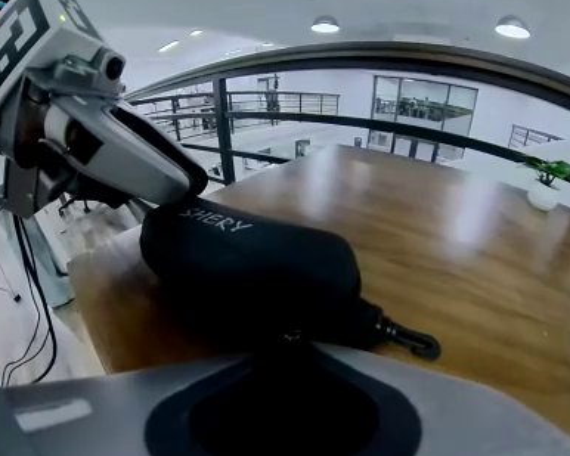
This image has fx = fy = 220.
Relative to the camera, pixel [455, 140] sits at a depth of 19.7 inches.
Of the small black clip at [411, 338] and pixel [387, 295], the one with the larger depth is pixel [387, 295].
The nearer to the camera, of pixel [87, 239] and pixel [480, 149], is pixel [480, 149].
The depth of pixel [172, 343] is 4.4 inches.
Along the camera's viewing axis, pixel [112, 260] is 6.8 inches out.
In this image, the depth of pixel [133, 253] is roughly 7.1 inches.
